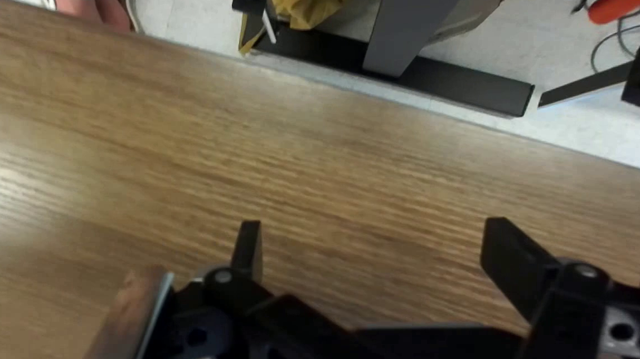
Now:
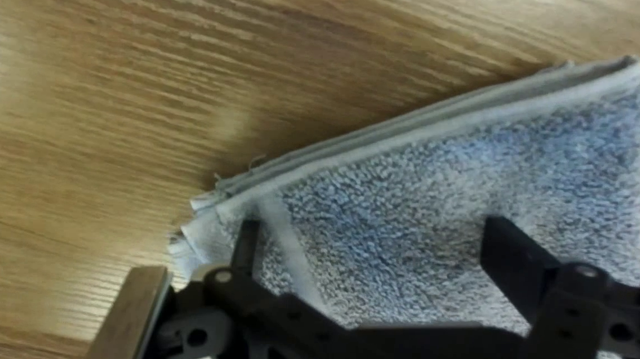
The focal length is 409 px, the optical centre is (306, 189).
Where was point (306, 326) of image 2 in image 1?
on the gripper
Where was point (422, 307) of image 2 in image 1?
out of view
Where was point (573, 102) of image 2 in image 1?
out of view
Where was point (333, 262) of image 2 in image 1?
out of view
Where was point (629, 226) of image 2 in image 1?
out of view
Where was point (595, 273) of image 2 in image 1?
on the gripper
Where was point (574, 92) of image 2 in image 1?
out of view
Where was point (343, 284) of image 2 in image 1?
out of view
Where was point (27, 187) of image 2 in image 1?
out of view
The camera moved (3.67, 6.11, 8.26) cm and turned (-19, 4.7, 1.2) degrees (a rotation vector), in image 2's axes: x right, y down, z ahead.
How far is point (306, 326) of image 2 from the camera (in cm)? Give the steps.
Match in image 1: it moves with the camera, so can't triangulate
Depth by eye ≈ 8.7 cm
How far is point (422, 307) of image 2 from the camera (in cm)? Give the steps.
Match in image 1: out of view, so can't triangulate
Depth by eye ≈ 17.7 cm
